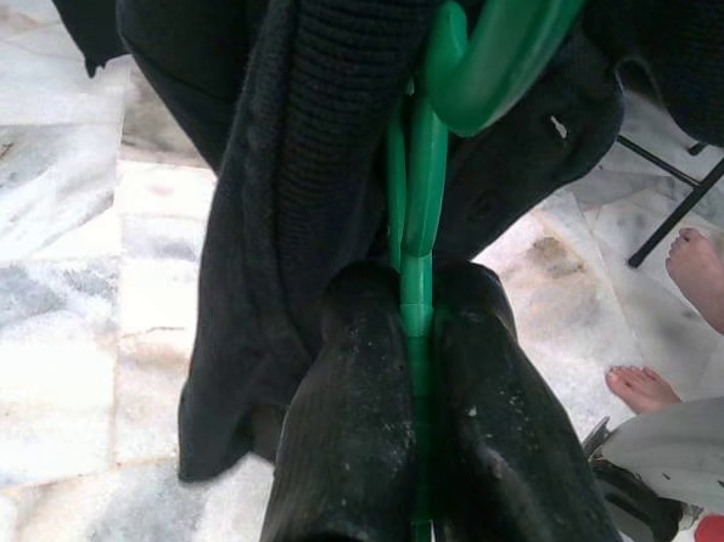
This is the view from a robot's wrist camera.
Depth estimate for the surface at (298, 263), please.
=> 0.10 m
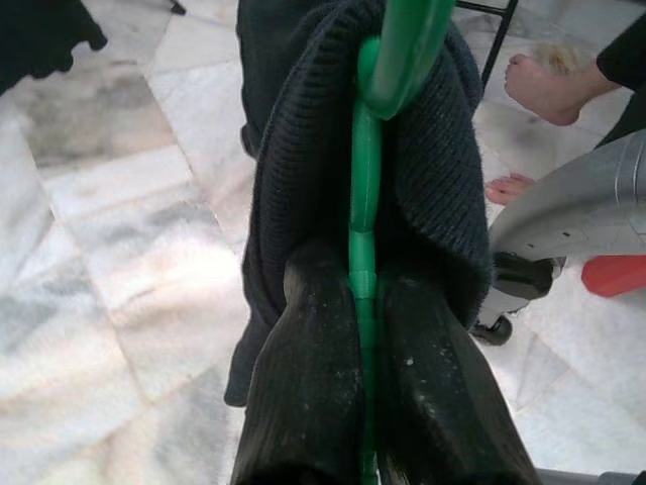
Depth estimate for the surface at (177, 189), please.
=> 0.89 m
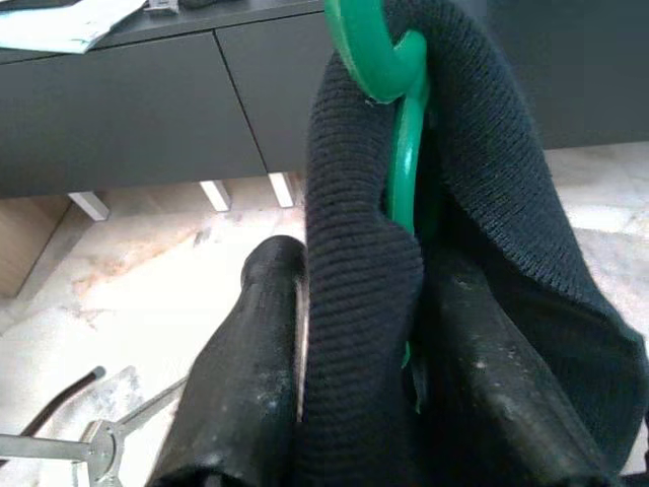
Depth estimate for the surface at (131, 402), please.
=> 0.83 m
